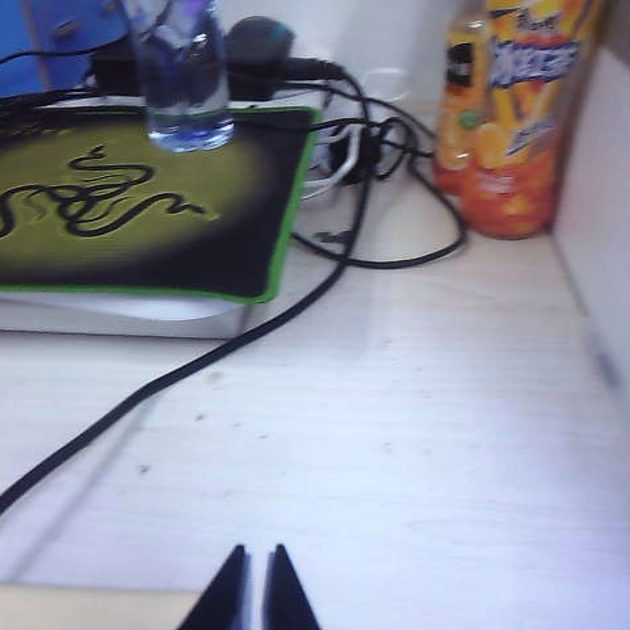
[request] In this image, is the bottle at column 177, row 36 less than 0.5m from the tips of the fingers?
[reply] Yes.
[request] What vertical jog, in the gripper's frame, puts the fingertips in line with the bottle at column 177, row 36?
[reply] 0.034m up.
